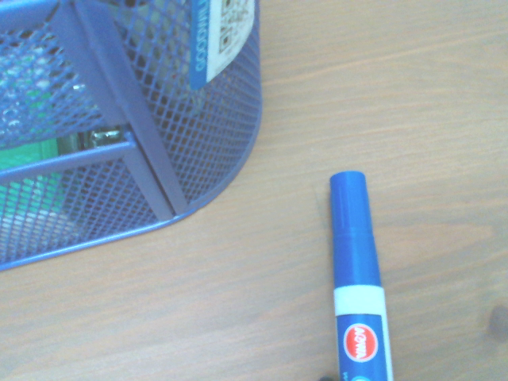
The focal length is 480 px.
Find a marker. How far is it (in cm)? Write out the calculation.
Pixel: (359, 293)
Edge pixels: (334, 279), (379, 275)
Size in the image = sqrt((379 - 334)^2 + (279 - 275)^2) = 45 px
True size: about 1.4 cm
Depth = focal length * true size / size in the image = 480 * 1.4 / 45 = 14.9 cm
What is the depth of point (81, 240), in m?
0.17
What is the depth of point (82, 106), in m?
0.10
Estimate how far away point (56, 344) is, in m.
0.16
